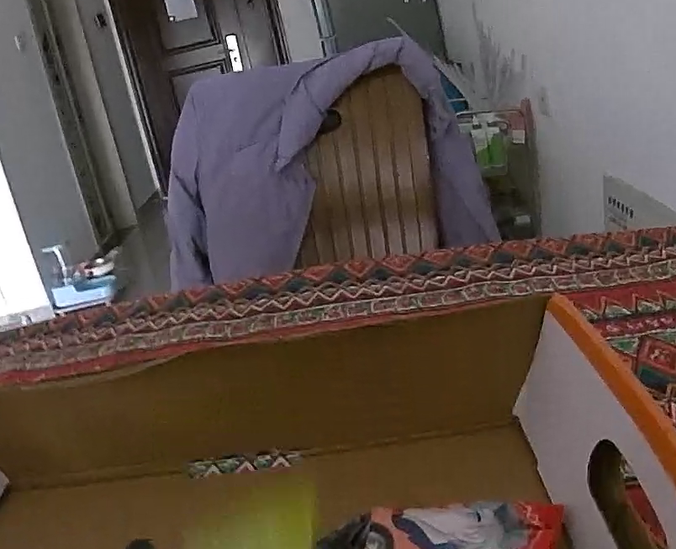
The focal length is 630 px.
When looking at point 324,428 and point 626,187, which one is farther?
point 626,187

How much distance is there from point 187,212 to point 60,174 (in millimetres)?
2250

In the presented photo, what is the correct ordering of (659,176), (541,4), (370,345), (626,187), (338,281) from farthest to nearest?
1. (541,4)
2. (626,187)
3. (659,176)
4. (338,281)
5. (370,345)

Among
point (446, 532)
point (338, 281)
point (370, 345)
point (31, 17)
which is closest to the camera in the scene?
point (446, 532)

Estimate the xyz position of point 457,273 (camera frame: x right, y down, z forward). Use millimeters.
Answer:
(97, -3, 501)

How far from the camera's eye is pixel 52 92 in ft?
10.039

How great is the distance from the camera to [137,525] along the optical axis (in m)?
0.271

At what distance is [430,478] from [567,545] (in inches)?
2.97

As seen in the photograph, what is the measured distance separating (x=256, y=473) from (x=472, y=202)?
85.6 centimetres

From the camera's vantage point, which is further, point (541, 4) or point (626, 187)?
point (541, 4)

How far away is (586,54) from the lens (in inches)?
53.39

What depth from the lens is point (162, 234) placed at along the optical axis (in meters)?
3.651

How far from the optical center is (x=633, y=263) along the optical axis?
483 mm

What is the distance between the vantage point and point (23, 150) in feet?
8.620

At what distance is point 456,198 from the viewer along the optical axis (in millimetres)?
1076

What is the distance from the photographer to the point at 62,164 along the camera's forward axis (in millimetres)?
3060

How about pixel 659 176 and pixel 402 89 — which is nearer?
pixel 402 89

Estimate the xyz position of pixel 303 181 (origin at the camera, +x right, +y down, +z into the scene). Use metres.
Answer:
(-0.056, -0.161, 1.068)

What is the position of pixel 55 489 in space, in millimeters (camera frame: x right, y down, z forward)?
(-155, 115, 303)

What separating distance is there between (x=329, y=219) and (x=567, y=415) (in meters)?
0.862

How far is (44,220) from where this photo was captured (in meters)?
2.738

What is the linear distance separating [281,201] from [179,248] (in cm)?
22.5

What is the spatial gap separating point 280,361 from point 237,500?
0.070 meters
